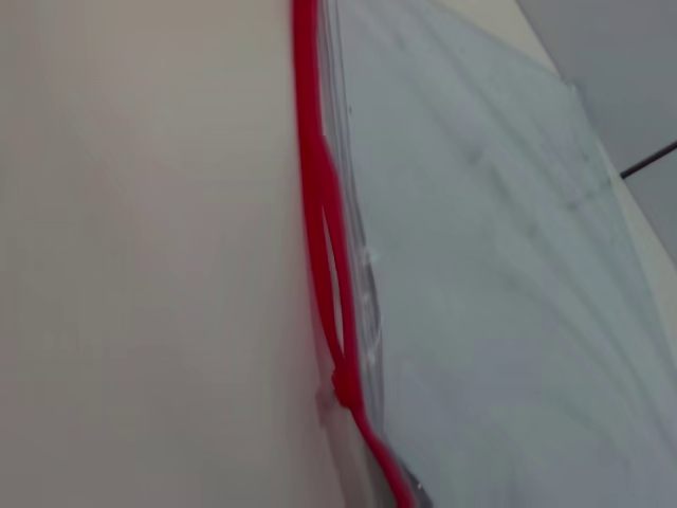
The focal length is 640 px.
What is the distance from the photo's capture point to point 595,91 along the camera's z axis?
1.404ft

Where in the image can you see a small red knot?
[344, 388]

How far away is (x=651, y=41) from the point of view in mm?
397

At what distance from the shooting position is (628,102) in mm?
414

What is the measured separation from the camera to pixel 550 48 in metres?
0.442

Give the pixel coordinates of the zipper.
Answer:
(312, 159)

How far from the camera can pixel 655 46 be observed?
1.296 ft

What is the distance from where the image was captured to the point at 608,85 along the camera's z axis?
1.379ft

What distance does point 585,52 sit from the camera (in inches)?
16.78
